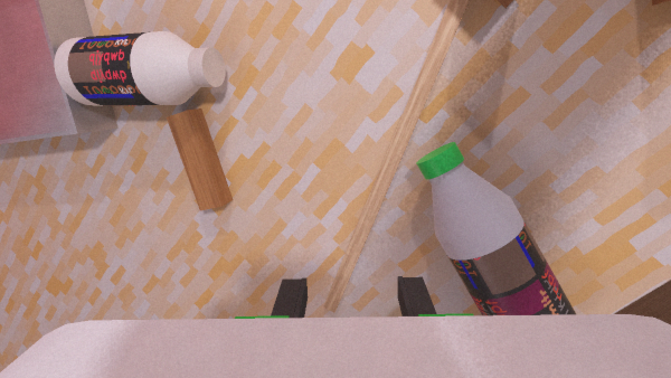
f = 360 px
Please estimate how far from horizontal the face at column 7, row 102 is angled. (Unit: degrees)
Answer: 0
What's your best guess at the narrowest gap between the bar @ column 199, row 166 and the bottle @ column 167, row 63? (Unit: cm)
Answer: 0.7
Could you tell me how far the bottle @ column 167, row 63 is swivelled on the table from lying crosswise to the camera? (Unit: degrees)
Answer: 1
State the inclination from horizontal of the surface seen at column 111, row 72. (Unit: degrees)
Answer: 4
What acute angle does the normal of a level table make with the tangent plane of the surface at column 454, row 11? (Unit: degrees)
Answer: 90
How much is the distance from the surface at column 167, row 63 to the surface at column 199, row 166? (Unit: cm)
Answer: 9.3
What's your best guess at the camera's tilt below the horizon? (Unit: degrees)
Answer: 66
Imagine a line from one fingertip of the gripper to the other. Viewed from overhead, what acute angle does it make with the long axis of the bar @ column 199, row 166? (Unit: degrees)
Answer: 75
